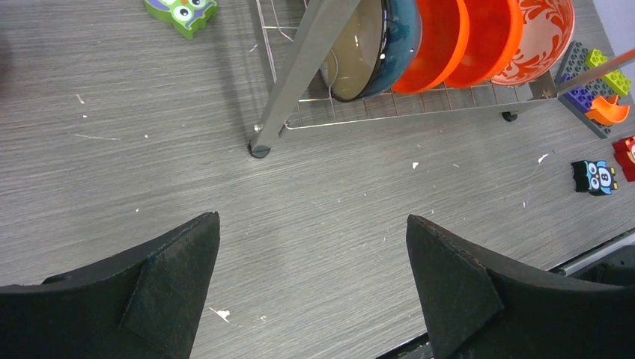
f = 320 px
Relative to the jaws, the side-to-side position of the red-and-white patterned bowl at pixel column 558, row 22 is 25.9 centimeters right.
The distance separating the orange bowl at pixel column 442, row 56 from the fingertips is 23.2 centimeters.
